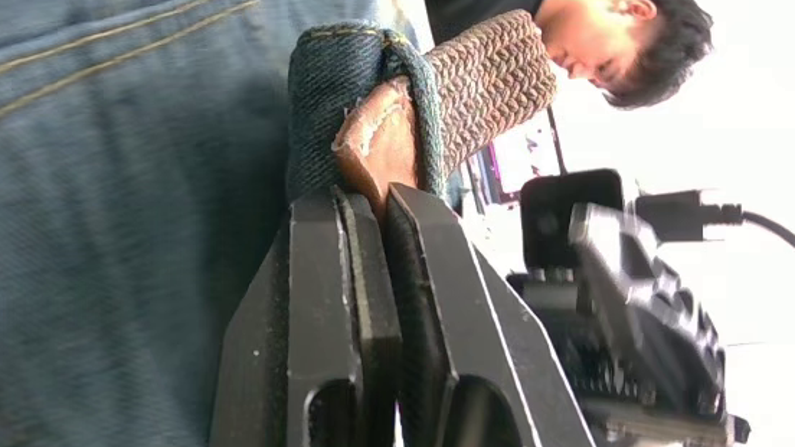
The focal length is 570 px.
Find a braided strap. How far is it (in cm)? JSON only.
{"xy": [496, 81], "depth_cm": 16.0}
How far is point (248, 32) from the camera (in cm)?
17.9
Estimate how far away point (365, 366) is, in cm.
6.3
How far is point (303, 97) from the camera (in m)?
0.112
